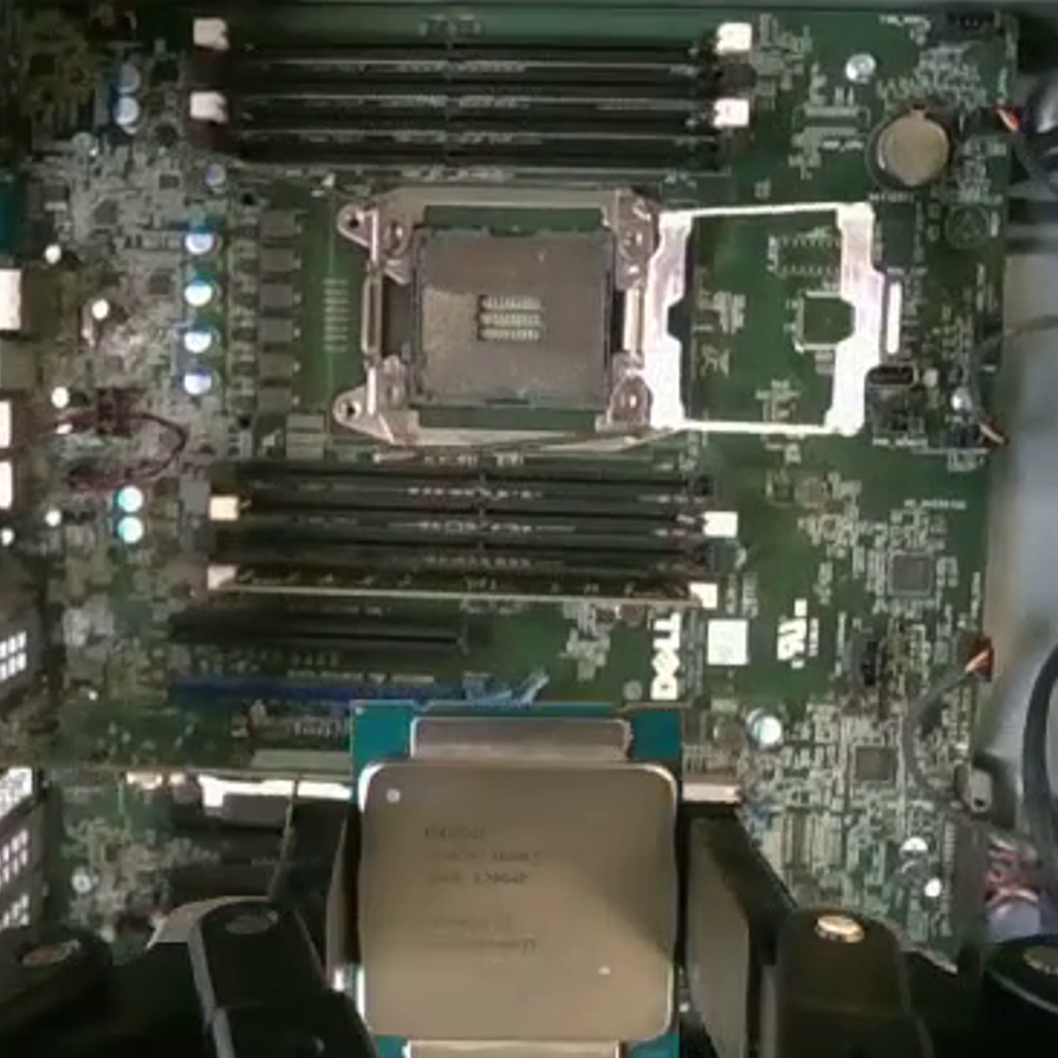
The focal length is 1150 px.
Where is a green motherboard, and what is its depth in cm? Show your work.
Location: (504, 357)
Edge pixels: (47, 460), (987, 480)
Size in pixels = √((987 - 47)² + (480 - 460)²) = 940 px
Actual size ≈ 28.2 cm
Distance = focal length × actual size / size in pixels = 1150 × 28.2 / 940 = 34.5 cm
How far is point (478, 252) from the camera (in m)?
0.336
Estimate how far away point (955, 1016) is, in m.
0.107
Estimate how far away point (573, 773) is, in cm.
15.4
